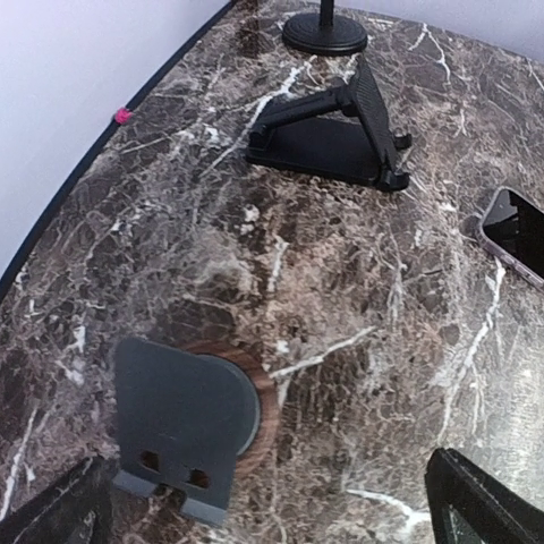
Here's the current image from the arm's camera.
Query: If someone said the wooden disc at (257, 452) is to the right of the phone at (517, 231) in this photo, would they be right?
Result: no
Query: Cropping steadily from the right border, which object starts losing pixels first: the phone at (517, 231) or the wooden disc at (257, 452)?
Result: the phone
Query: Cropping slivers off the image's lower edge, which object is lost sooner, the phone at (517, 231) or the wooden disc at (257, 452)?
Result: the wooden disc
